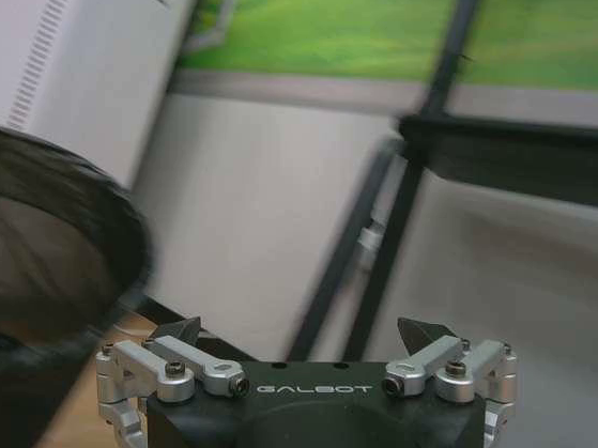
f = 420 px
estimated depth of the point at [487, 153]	23.7 inches.
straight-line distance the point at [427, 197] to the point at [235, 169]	20.8 inches.
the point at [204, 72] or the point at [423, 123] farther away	The point at [204, 72].
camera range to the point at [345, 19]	41.7 inches.
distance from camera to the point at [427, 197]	34.2 inches.
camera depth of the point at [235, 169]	45.4 inches.
